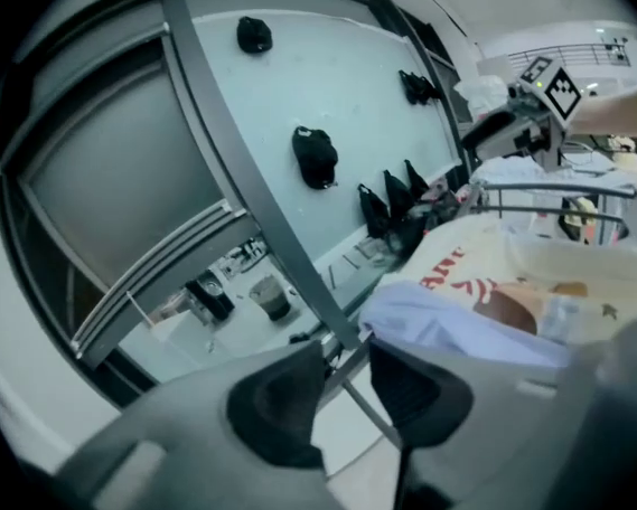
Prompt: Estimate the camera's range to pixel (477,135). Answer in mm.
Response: Close to 153 millimeters.

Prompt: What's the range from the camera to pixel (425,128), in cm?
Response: Close to 89.2 centimeters.

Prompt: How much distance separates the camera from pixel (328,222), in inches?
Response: Close to 26.6 inches.

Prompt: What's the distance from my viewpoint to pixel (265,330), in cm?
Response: Depth: 80.7 centimeters.

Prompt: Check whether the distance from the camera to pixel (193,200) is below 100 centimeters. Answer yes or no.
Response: yes

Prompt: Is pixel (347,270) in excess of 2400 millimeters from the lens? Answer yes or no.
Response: no

